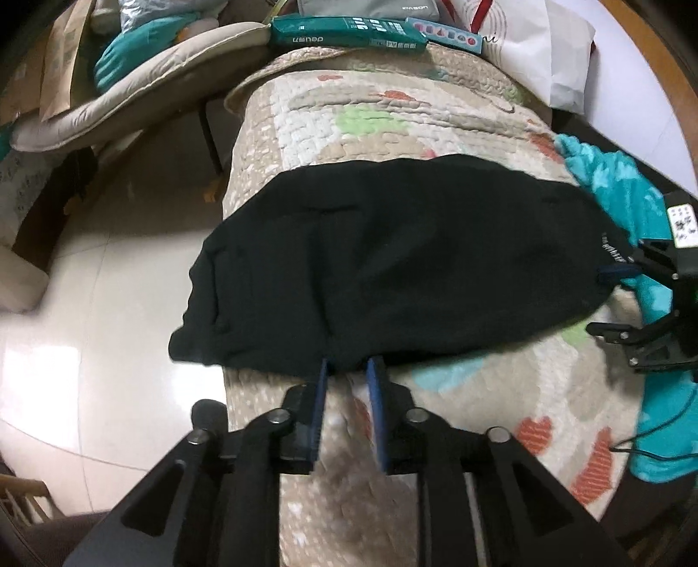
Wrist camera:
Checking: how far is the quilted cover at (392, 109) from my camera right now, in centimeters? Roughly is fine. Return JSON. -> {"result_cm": 30}
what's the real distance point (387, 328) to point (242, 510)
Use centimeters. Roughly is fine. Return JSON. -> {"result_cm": 13}
